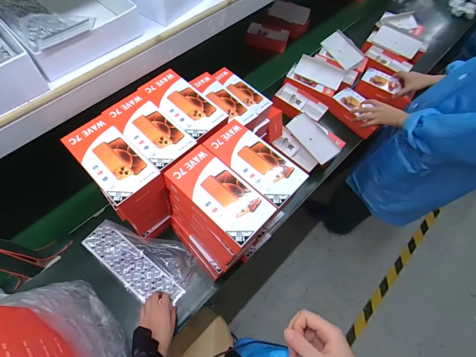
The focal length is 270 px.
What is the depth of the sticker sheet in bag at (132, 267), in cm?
71.2
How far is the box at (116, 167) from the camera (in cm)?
49.5
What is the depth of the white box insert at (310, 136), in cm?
86.5
